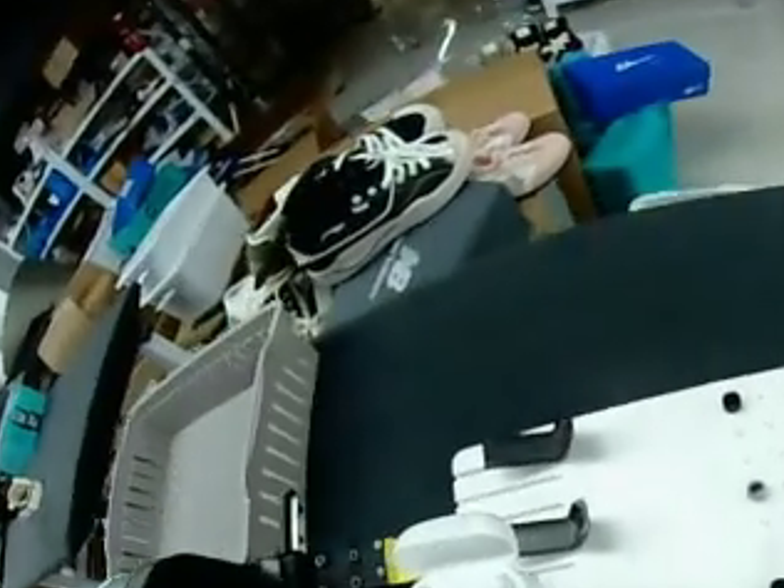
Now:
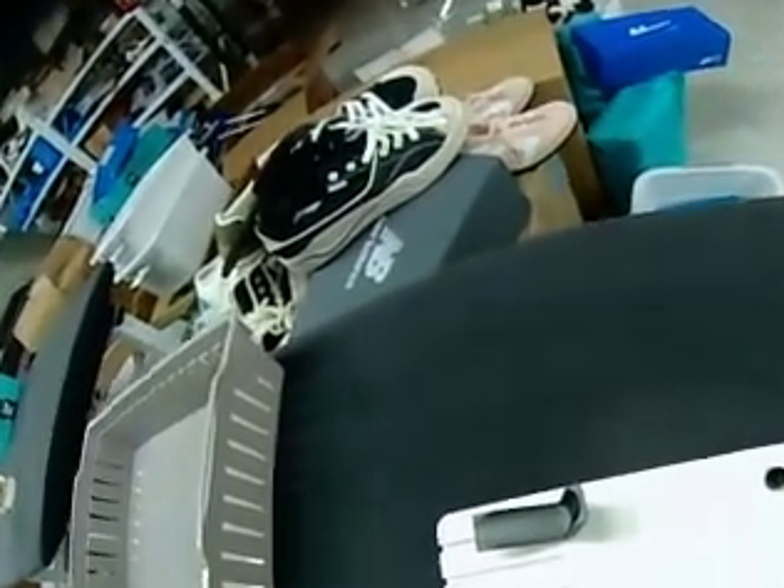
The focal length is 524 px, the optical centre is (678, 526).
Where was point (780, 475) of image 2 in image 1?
[734, 398]
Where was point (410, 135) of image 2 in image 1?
[423, 164]
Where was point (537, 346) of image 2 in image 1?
[537, 318]
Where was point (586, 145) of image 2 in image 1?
[582, 173]
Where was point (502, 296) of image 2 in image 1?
[508, 283]
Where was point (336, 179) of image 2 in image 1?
[359, 202]
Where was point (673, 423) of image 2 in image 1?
[648, 368]
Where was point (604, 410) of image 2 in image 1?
[592, 363]
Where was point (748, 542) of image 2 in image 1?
[711, 454]
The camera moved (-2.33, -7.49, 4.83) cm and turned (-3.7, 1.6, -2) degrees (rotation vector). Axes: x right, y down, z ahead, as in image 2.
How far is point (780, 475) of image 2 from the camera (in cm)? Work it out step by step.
Same point in image 1: (734, 398)
Lens distortion: small
Without the rotation = (734, 398) rotated by (3.7, -1.6, 2) degrees = (725, 364)
Parallax in y = 364 − 475 = -111 px
Pixels from centre = 364 − 526 = -162 px
Depth = (focal length × move down − pixels from centre × move ahead) / parallax = (524 × (-7.49) − (-162) × 4.83) / (-111) = (-3924.76 − (-782.46)) / (-111) = -3142.3 / (-111) = 28.3 cm
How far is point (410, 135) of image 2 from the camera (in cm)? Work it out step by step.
Same point in image 1: (423, 164)
Lens distortion: too large to triangulate
Depth by eye ≈ 42.8 cm
